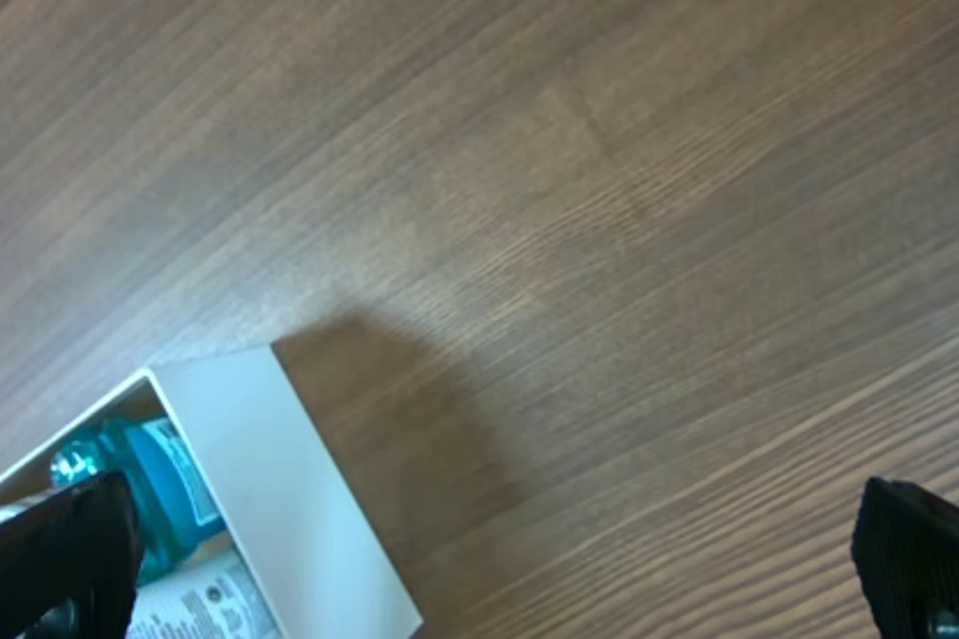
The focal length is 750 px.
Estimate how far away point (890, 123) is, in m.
0.366
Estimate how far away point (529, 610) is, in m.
0.408
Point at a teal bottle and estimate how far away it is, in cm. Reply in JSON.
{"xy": [125, 446], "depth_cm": 34.7}
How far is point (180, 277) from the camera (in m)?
0.476
